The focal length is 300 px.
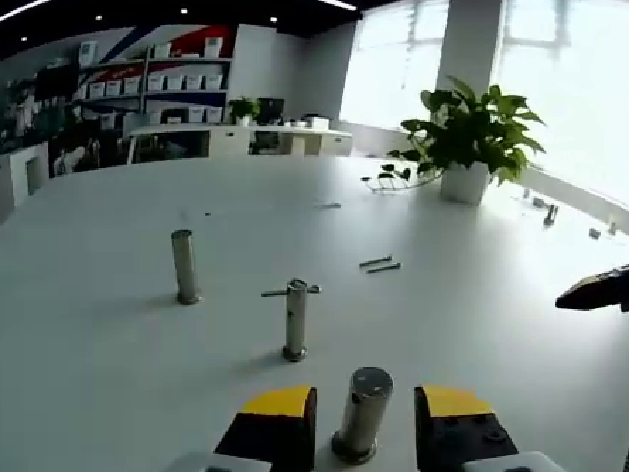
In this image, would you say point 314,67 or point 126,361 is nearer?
point 126,361

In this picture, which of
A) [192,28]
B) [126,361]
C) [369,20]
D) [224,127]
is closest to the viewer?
[126,361]

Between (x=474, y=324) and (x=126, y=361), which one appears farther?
(x=474, y=324)

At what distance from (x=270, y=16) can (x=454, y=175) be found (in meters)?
5.76

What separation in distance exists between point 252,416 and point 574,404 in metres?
0.26

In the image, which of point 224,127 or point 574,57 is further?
point 224,127

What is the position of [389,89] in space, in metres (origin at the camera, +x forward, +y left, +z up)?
(3.465, -0.901, 1.913)

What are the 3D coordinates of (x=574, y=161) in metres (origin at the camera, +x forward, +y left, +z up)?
(1.624, -1.976, 0.641)

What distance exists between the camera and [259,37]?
4819 millimetres

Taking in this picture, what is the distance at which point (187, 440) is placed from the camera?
0.14m

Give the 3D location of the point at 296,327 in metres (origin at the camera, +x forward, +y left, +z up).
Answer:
(0.199, 0.014, -0.062)

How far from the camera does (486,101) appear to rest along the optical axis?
67.8 cm

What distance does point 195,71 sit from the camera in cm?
456.5

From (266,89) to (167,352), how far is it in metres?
5.88

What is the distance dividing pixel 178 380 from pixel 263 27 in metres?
6.27

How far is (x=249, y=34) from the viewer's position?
4.72m

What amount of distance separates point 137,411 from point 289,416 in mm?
137

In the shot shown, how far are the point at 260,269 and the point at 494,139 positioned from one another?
27.96 inches

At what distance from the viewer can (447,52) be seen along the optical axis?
249.1 cm

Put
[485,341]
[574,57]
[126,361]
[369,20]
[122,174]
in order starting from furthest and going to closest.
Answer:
1. [369,20]
2. [574,57]
3. [122,174]
4. [485,341]
5. [126,361]

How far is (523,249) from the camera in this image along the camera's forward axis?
0.49 metres

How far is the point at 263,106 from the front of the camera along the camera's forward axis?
366.4 centimetres

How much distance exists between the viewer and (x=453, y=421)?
72 millimetres
